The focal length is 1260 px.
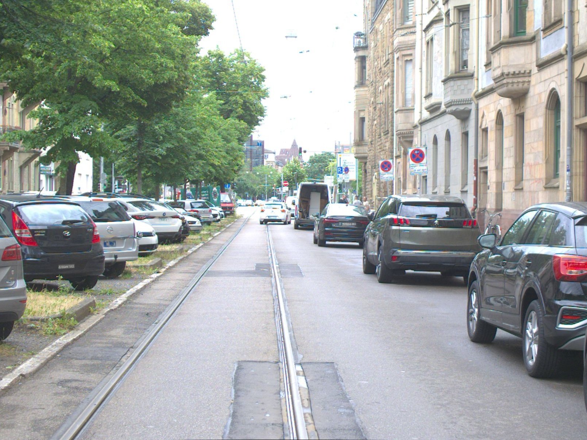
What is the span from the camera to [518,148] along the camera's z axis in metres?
34.4

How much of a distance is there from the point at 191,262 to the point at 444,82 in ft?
70.4

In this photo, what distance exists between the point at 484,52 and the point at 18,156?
43.1 metres

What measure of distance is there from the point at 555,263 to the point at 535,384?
1.02 meters

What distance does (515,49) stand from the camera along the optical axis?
31.9 m

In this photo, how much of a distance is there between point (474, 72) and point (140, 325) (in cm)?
2726

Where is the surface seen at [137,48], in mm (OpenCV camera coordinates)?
(-3428, -3750, 27529)

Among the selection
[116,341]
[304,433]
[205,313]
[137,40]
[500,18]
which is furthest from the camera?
[500,18]

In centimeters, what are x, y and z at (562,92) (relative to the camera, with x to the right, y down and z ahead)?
(627, -293, 2933)

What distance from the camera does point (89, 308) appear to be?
14.6 m

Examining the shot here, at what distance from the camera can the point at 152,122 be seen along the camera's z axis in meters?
44.5

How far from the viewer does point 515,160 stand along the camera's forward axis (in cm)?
3464

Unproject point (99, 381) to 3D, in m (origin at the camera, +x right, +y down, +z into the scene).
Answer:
(-1.59, 1.31, 10.24)

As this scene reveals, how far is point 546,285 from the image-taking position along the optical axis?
10387mm

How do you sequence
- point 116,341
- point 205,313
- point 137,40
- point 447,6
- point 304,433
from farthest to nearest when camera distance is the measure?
point 447,6
point 137,40
point 205,313
point 116,341
point 304,433

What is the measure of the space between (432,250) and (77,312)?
9.48 meters

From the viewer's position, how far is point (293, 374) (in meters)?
10.8

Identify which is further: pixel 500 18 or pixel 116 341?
pixel 500 18

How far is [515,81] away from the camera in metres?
31.9

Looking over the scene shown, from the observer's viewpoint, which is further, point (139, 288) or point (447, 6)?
point (447, 6)

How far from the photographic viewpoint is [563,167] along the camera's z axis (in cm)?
2968

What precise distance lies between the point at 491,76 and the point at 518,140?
4710 millimetres

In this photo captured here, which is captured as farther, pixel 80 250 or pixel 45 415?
pixel 80 250
